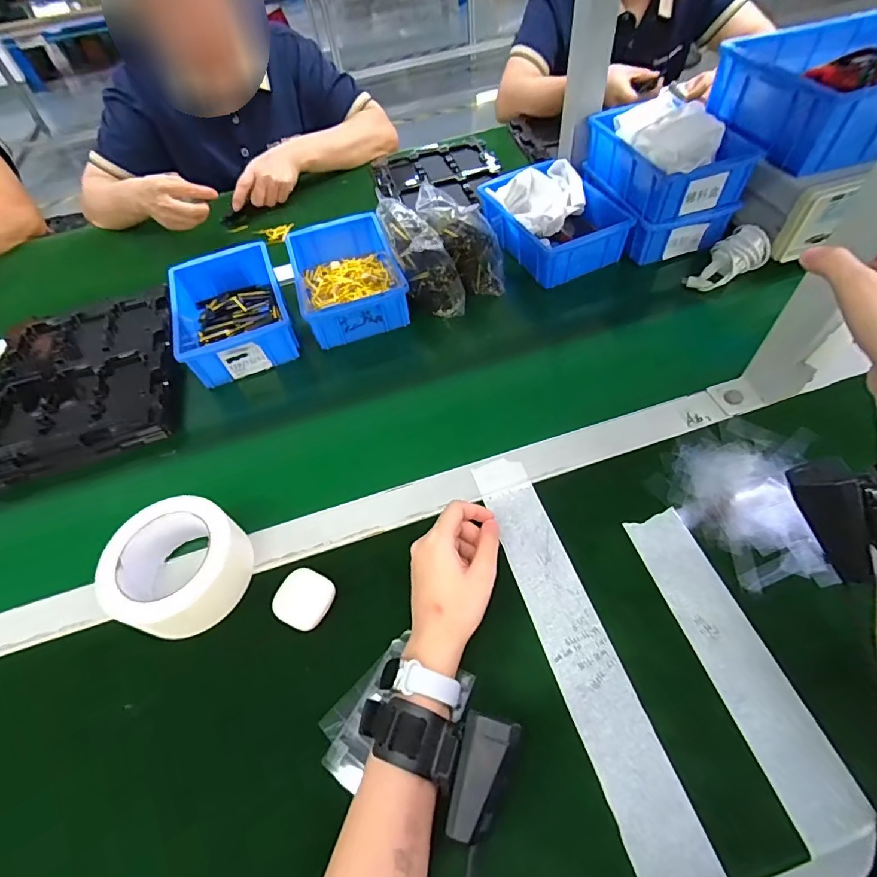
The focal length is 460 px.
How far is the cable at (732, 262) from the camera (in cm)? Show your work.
Opposite edges: (688, 288), (763, 230)
Physical size ≈ 12.4 cm
Apparent size = √((763 - 688)² + (288 - 230)²) = 95 px
Depth = focal length × physical size / apparent size = 460 × 12.4 / 95 = 60.0 cm
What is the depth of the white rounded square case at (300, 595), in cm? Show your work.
Opposite edges: (319, 572), (287, 625)
Physical size ≈ 5.4 cm
Apparent size = √((319 - 287)² + (625 - 572)²) = 62 px
Depth = focal length × physical size / apparent size = 460 × 5.4 / 62 = 40.1 cm
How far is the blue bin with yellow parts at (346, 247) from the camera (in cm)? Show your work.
Opposite edges: (332, 221), (365, 339)
Physical size ≈ 17.2 cm
Apparent size = √((365 - 332)² + (339 - 221)²) = 123 px
Depth = focal length × physical size / apparent size = 460 × 17.2 / 123 = 64.3 cm
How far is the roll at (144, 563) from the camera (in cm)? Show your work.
Opposite edges: (96, 567), (254, 567)
Physical size ≈ 14.1 cm
Apparent size = 254 - 96 = 158 px
Depth = focal length × physical size / apparent size = 460 × 14.1 / 158 = 41.1 cm
